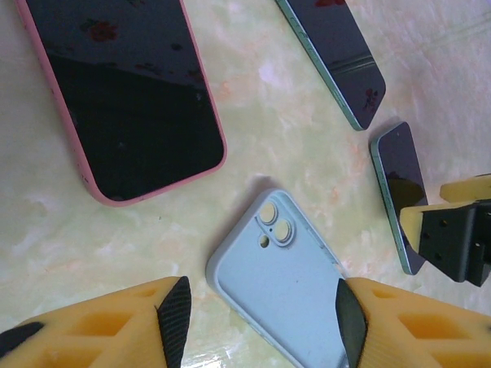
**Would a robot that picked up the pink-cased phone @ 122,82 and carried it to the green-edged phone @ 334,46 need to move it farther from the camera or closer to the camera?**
Farther

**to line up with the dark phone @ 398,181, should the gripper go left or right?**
Right

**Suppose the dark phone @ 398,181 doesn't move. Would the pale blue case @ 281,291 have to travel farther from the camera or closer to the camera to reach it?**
Farther

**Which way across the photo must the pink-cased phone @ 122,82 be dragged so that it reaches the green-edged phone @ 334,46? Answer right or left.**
Right

